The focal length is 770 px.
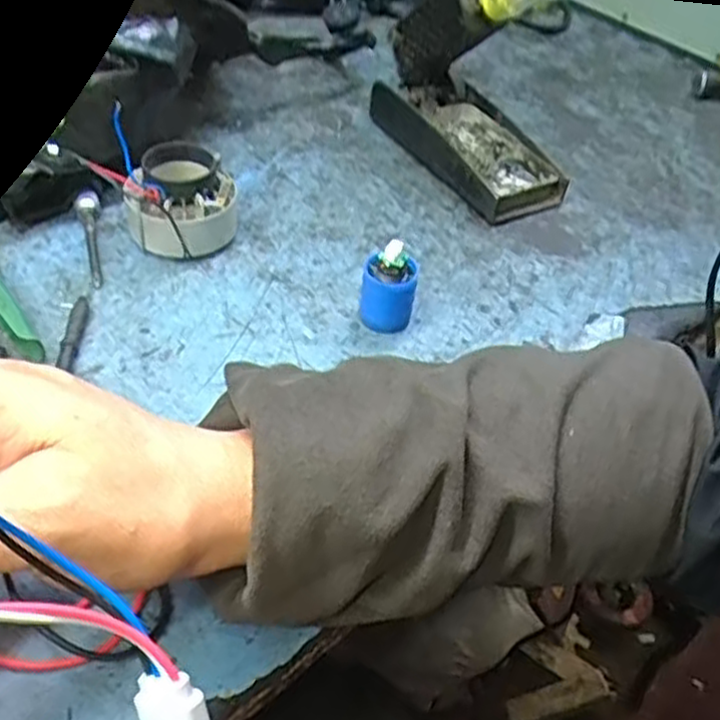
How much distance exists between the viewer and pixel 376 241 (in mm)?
507

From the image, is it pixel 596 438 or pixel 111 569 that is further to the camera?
pixel 596 438

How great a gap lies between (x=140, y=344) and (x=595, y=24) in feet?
2.094

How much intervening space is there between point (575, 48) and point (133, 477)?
0.722 metres

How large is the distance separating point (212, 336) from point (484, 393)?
0.590 feet

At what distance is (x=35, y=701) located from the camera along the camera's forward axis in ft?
0.956

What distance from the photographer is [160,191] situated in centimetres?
45.0

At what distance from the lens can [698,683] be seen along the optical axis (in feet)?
3.587

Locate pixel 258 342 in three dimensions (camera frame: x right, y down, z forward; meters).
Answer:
(-0.058, -0.010, 0.435)

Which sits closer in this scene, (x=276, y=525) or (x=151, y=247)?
(x=276, y=525)

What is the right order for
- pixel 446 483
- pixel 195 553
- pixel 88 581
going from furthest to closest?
pixel 446 483 > pixel 195 553 > pixel 88 581

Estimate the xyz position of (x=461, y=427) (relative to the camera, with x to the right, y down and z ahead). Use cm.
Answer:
(3.9, 2.6, 29.4)

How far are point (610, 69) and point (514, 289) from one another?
1.376 ft

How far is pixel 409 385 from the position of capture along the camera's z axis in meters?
0.305

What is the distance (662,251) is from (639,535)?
27.4 centimetres

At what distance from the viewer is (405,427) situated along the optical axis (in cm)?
28.9

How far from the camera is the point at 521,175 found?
0.572 meters

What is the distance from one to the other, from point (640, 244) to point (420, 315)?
18.1 centimetres

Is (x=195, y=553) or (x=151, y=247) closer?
(x=195, y=553)

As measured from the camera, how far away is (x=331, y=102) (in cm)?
64.0

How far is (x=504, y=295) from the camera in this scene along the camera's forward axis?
48.1 cm

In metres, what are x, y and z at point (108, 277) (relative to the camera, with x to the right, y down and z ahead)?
(-0.151, -0.050, 0.459)

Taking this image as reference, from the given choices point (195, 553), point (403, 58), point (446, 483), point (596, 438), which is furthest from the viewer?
point (403, 58)
